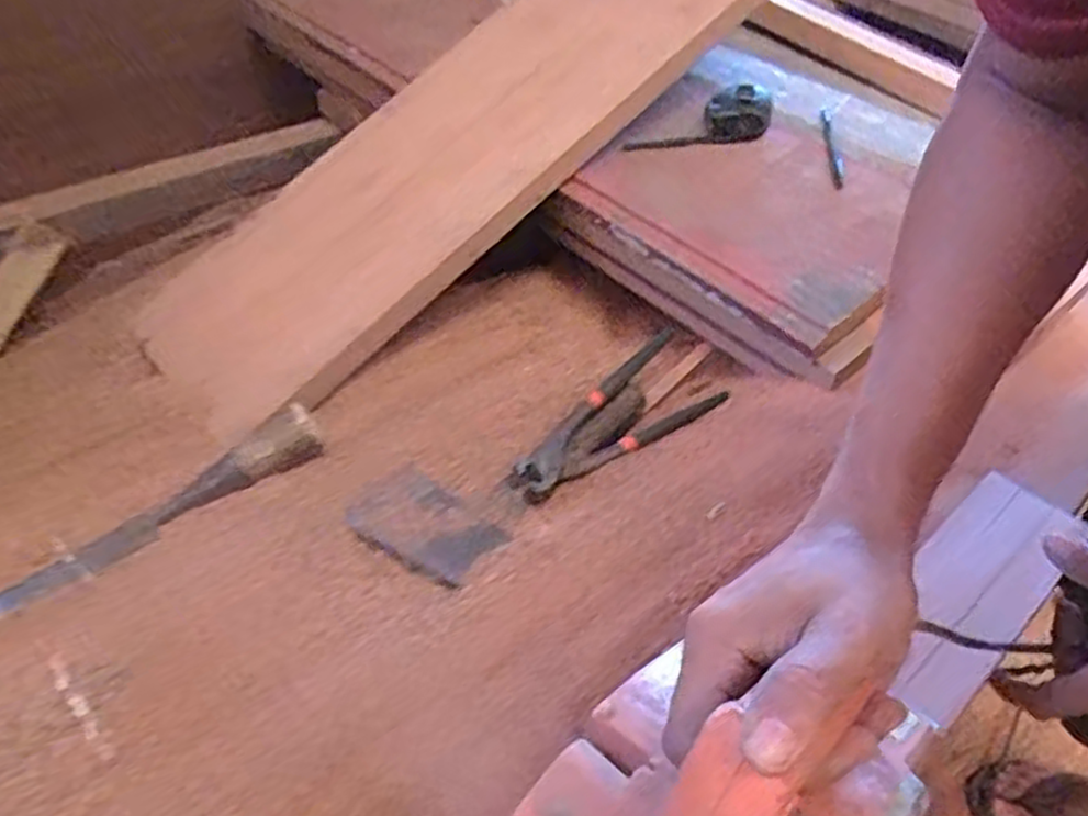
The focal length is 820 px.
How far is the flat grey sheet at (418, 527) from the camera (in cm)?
55.9
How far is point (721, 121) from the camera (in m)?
0.785
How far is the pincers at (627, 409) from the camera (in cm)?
63.9
